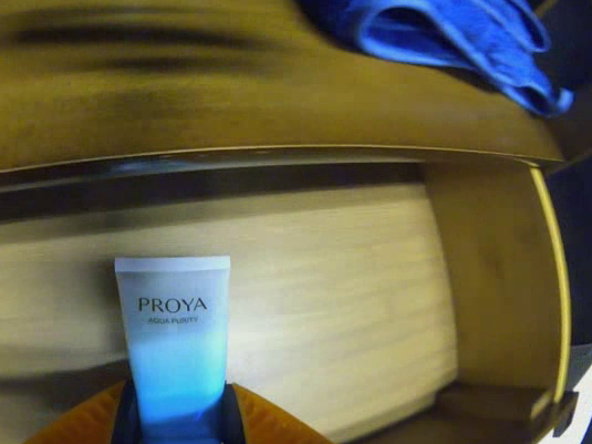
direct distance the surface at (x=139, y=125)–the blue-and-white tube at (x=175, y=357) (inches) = 3
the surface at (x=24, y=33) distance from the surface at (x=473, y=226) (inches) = 11
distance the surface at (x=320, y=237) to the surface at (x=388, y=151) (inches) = 4
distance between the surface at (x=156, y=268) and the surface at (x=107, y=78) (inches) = 3
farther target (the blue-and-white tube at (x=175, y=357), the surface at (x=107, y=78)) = blue-and-white tube at (x=175, y=357)
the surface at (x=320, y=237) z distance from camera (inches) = 9
